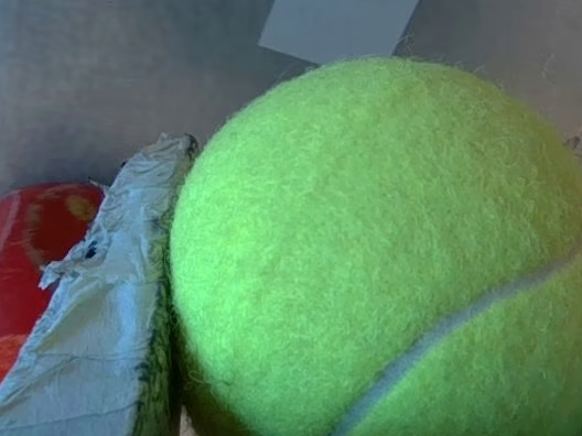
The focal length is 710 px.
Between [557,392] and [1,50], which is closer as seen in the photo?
[557,392]

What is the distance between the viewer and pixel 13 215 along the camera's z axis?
0.502 feet

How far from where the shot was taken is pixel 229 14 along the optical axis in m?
0.162

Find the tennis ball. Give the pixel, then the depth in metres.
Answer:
(390, 292), 0.083 metres

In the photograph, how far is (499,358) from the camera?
8.4cm

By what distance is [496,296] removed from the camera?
0.276ft

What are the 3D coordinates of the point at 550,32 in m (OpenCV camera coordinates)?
(0.066, -0.047, 0.177)

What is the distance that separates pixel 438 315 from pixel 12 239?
99mm

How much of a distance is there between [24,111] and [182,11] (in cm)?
4.4

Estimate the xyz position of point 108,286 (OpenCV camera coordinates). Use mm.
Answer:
(-24, 9, 95)

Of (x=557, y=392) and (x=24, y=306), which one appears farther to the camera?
(x=24, y=306)

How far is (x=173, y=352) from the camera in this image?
0.323 feet

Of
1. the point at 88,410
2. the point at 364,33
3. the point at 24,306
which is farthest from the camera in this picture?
the point at 364,33

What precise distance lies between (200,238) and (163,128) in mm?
88

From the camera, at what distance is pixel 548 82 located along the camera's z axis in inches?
7.30

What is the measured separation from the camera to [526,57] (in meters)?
0.180

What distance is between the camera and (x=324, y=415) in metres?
0.086

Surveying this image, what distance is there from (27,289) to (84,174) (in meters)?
0.046
